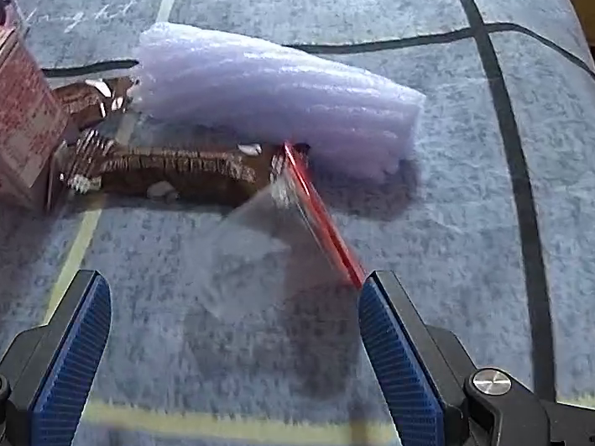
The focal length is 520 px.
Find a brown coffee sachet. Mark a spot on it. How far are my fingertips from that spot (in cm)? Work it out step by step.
Where the fingertips would meet: at (232, 298), depth ≈ 12.9 cm
Brown coffee sachet: at (211, 175), depth ≈ 18.2 cm
Forward = object depth - fingertip depth = 18.2 - 12.9 = 5.3 cm
Right of the fingertips ≈ -0.7 cm
Down from the fingertips ≈ -2.9 cm
Straight-line distance = √(forward² + right² + down²) = √(5.3² + (-0.7)² + (-2.9)²) = 6.1 cm
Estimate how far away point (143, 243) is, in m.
0.176
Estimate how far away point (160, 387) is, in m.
0.140
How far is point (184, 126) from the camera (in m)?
0.208
